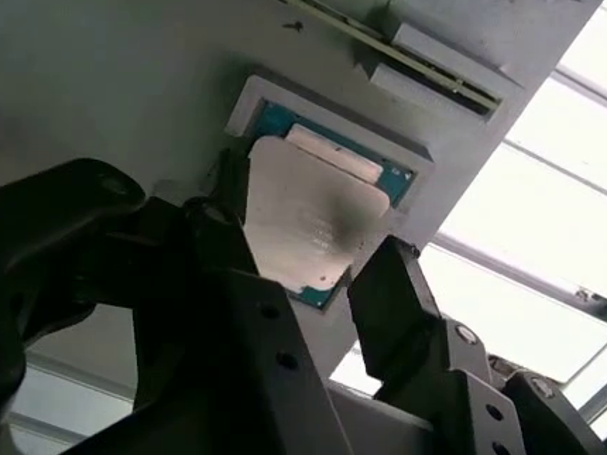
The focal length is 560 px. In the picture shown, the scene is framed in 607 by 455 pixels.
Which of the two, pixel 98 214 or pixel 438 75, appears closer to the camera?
pixel 98 214

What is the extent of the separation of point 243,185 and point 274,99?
29mm

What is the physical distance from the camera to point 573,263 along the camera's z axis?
0.197m

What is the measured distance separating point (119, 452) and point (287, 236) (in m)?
0.107

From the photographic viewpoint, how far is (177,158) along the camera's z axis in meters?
0.169

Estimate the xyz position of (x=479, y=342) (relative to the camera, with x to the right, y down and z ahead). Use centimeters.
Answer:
(3.9, 2.6, 12.5)

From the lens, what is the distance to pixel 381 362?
134 millimetres

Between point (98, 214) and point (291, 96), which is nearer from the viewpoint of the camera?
point (98, 214)

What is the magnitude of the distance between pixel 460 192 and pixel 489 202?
0.050 ft

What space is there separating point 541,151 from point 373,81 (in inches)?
2.83

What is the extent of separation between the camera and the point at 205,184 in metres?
0.172

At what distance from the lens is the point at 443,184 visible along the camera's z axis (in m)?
0.173

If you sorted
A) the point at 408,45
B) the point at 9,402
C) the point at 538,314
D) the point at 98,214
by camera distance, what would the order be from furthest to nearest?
1. the point at 538,314
2. the point at 408,45
3. the point at 98,214
4. the point at 9,402

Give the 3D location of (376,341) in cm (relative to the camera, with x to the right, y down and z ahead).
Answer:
(1.8, 2.9, 14.1)

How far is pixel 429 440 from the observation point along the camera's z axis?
9.0 centimetres

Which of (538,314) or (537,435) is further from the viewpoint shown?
(538,314)

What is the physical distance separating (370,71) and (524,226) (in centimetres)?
8.5

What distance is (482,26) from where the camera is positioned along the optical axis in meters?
0.152

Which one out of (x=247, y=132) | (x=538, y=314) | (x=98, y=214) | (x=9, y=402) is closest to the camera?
(x=9, y=402)

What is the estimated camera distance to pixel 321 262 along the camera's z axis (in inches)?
6.71

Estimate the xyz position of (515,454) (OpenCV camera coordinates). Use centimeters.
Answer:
(3.3, 3.5, 8.7)

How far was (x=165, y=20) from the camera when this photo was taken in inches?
5.91

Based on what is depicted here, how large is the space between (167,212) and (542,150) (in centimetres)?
12.2
